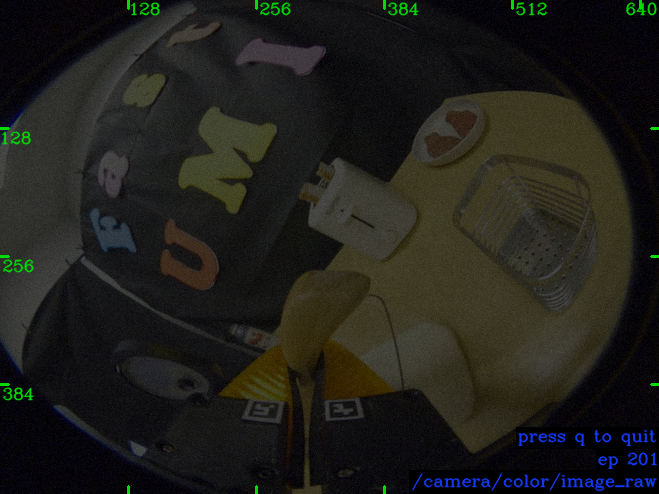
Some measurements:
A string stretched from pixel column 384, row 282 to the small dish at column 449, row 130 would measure 0.41 metres.
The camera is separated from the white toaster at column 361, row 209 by 0.36 metres.
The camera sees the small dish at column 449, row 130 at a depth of 0.38 metres.
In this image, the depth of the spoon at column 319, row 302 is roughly 0.09 metres.
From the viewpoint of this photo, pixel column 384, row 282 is 0.41 metres away.
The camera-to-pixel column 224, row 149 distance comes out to 0.61 metres.
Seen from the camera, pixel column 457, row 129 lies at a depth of 0.35 metres.
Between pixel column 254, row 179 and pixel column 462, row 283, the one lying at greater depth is pixel column 254, row 179.
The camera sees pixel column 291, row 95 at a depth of 0.51 metres.
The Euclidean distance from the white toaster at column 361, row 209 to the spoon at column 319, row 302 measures 0.29 metres.
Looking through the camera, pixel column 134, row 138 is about 0.54 metres away.
